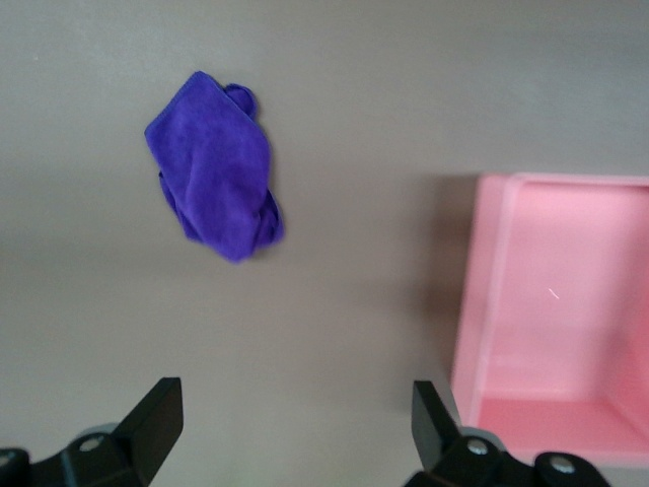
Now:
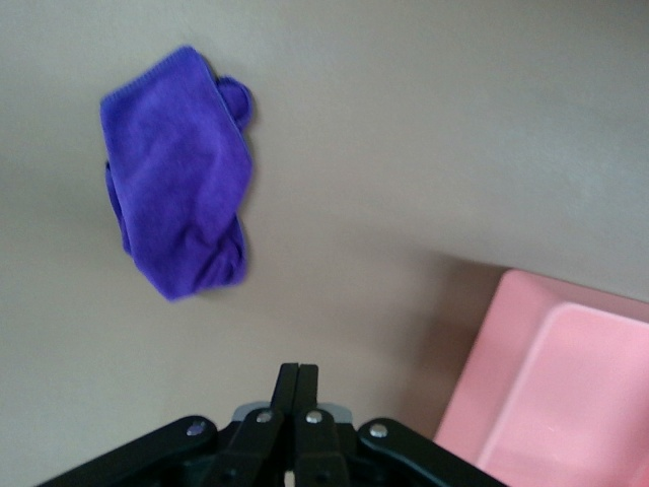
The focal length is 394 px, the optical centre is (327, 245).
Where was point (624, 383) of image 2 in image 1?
[603, 242]
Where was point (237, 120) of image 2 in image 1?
[249, 113]
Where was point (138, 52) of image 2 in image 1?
[163, 85]
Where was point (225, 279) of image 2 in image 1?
[269, 238]
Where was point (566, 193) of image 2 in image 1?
[513, 102]
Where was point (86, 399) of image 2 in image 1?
[186, 367]
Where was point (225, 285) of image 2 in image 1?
[271, 243]
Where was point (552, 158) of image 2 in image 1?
[495, 78]
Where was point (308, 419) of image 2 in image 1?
on the gripper
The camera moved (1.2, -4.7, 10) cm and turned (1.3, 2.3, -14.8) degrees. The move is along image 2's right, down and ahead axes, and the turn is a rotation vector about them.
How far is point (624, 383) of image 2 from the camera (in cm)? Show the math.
Match in image 1: (603, 242)
Lens distortion: small
Without the rotation = (603, 242) rotated by (-1.3, -2.3, 14.8) degrees = (572, 318)
Disparity in y = 318 − 383 = -65 px
Pixels from centre = 318 − 245 = 73 px
Depth = (focal length × move down − pixels from centre × move ahead) / disparity = (394 × (-4.7) − 73 × 10) / (-65) = (-1851.8 − 730) / (-65) = -2581.8 / (-65) = 39.7 cm
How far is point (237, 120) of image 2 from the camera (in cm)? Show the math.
Match in image 1: (249, 113)
Lens distortion: small
Without the rotation = (249, 113) rotated by (-1.3, -2.3, 14.8) degrees = (269, 104)
Disparity in x = 269 − 237 = 32 px
Pixels from centre = 269 − 327 = -58 px
Depth = (focal length × move right − pixels from centre × move ahead) / disparity = (394 × 1.2 − (-58) × 10) / 32 = (472.8 − (-580)) / 32 = 1052.8 / 32 = 32.9 cm
